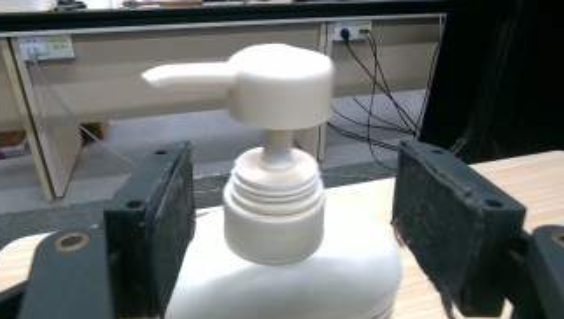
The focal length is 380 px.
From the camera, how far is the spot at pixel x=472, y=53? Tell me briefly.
It's about 4.3 feet away.
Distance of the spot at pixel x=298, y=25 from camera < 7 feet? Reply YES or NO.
YES
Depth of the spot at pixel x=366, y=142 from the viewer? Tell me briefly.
Looks like 6.7 feet.
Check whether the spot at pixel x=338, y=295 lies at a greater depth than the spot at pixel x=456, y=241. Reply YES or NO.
YES
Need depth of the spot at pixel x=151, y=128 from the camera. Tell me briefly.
I'd say 7.4 feet.
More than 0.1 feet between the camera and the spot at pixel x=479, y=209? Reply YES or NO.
YES
